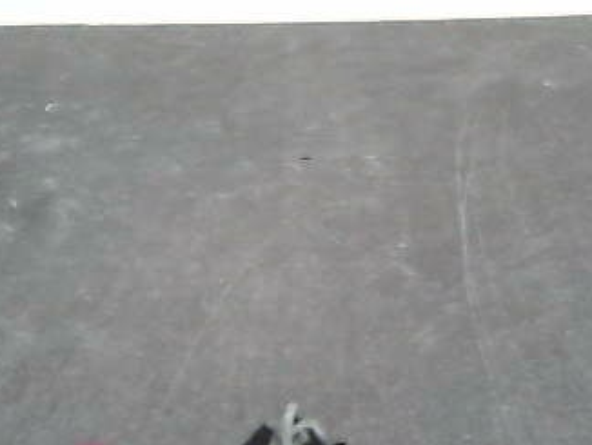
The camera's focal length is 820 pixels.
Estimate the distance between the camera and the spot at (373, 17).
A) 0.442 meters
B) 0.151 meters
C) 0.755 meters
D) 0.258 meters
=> C) 0.755 meters
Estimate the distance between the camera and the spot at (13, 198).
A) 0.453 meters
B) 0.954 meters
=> A) 0.453 meters
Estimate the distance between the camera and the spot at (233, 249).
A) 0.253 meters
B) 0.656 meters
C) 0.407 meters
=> C) 0.407 meters
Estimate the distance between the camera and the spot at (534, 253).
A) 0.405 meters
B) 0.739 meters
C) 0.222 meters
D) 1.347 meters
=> A) 0.405 meters
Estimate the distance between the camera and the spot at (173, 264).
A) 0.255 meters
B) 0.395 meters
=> B) 0.395 meters
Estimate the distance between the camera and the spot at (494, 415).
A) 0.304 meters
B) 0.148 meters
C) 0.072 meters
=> A) 0.304 meters
